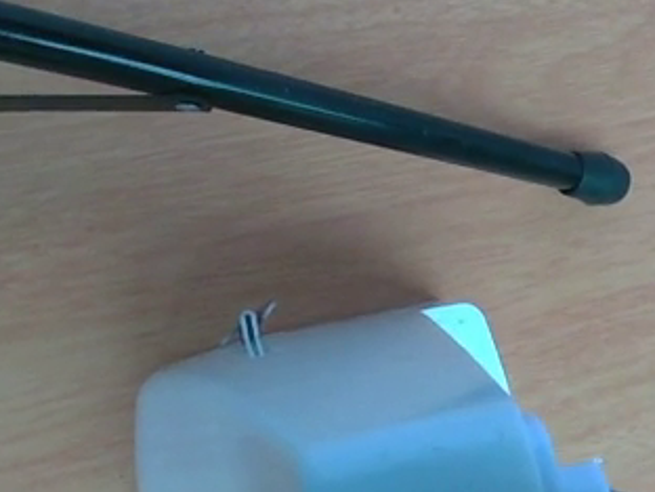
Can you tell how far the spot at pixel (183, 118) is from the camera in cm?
29.0 centimeters.
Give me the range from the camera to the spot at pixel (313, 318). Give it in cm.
28.1 centimeters.
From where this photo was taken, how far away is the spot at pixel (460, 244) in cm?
29.0 centimeters.
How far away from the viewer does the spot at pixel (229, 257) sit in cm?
28.3 centimeters.
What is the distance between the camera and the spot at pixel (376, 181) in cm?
29.2 centimeters.
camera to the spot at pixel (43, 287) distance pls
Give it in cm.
27.6 centimeters.
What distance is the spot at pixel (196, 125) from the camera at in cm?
29.0 centimeters.
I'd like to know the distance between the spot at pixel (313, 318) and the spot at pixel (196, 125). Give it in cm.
7.8 centimeters.
